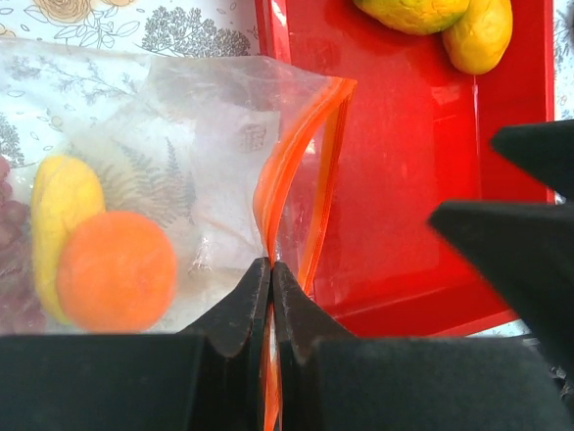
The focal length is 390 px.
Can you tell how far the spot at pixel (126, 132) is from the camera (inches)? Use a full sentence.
The spot at pixel (126, 132) sits 12.0 inches from the camera.

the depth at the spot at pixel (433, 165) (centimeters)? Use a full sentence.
Along the camera's viewing axis, the spot at pixel (433, 165) is 42.2 centimeters out.

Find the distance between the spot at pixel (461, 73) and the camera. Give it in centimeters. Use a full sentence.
In this image, the depth of the spot at pixel (461, 73) is roughly 43.0 centimeters.

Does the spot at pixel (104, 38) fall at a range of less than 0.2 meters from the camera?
no

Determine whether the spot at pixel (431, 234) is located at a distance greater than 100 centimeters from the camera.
no

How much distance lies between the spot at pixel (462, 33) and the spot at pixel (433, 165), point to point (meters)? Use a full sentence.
The distance of the spot at pixel (462, 33) from the spot at pixel (433, 165) is about 0.129 meters.

